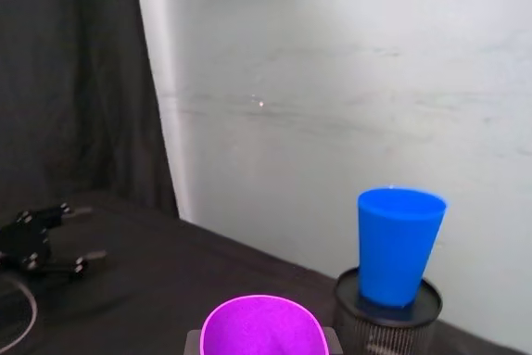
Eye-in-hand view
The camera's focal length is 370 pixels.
Input: how long is the blue cup actually, not in the image
A: 2.1 in
B: 6.8 in
C: 3.8 in
Output: C
Input: Looking at this photo, what's the depth of the blue cup?
A: 9.9 in
B: 14.8 in
C: 22.1 in
D: 33.1 in
Output: A
